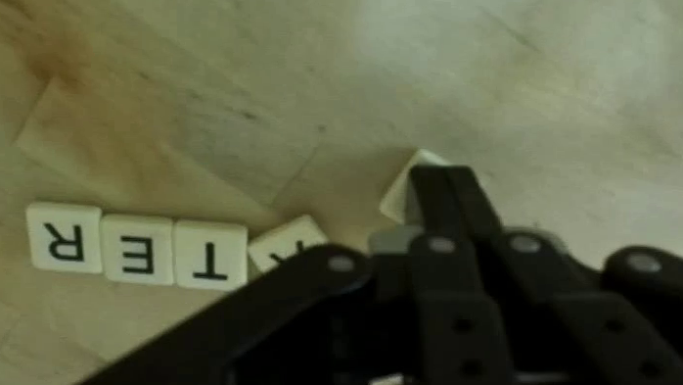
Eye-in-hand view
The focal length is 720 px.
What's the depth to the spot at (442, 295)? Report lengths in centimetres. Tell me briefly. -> In camera coordinates, the spot at (442, 295) has a depth of 10.7 centimetres.
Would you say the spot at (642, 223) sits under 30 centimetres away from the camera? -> yes
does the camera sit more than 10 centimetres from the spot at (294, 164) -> yes
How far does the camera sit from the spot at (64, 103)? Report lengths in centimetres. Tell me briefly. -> Relative to the camera, the spot at (64, 103) sits at a depth of 16.8 centimetres.
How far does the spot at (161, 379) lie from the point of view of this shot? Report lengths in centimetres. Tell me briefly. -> The estimated depth of the spot at (161, 379) from the camera is 9.3 centimetres.
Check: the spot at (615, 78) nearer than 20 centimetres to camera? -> yes
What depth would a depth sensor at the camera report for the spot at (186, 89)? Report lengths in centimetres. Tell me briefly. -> Along the camera's viewing axis, the spot at (186, 89) is 16.6 centimetres out.
